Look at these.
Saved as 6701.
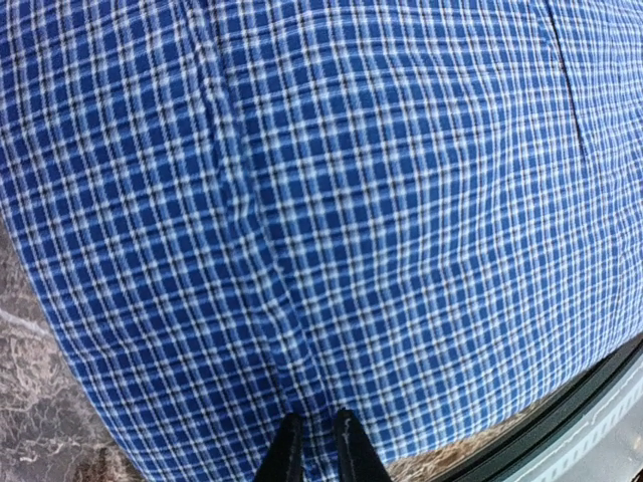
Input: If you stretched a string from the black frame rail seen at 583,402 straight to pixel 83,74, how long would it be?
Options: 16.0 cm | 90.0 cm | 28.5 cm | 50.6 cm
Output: 28.5 cm
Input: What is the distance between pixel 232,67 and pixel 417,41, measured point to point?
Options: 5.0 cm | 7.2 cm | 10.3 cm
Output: 5.0 cm
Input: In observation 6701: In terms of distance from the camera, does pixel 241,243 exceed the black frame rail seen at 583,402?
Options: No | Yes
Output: No
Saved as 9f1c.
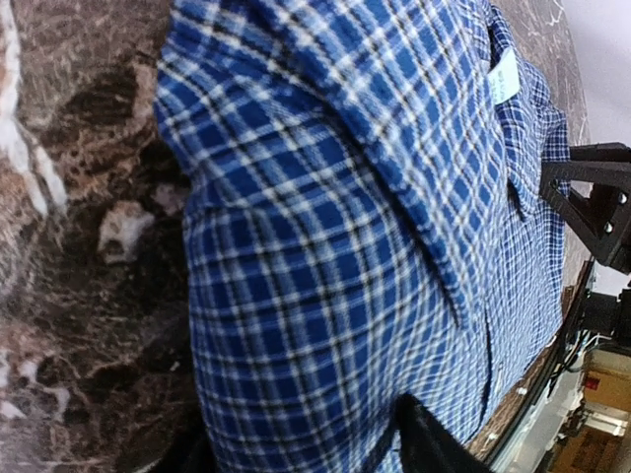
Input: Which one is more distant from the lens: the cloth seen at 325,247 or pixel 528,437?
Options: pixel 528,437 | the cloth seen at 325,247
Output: pixel 528,437
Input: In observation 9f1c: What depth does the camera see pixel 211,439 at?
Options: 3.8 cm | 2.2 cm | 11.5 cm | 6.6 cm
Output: 6.6 cm
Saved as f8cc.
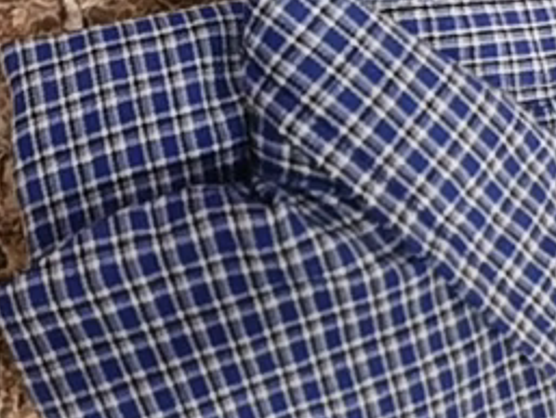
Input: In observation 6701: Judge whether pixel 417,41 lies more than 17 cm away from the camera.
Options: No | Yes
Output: No
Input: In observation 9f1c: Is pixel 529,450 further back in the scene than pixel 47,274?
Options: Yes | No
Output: Yes
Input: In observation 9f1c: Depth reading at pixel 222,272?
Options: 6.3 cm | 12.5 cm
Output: 6.3 cm
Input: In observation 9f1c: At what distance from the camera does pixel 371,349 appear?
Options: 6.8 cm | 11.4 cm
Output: 6.8 cm
